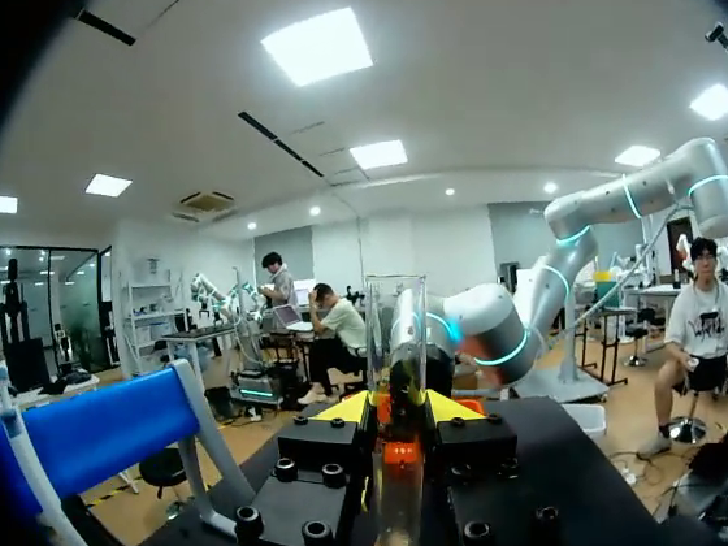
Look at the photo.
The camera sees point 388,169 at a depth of 3.57 m.
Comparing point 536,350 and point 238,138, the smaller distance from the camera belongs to point 536,350.
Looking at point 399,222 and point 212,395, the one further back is point 399,222.
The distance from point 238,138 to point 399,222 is 3.60 m.
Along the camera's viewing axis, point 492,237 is 4.94 m out.
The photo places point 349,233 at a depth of 5.57 m.
